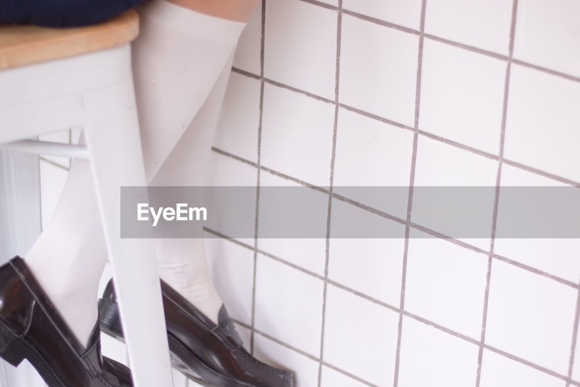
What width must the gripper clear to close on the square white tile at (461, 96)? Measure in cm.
I'd estimate 9 cm.

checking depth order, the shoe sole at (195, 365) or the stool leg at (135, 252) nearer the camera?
Going with the stool leg.

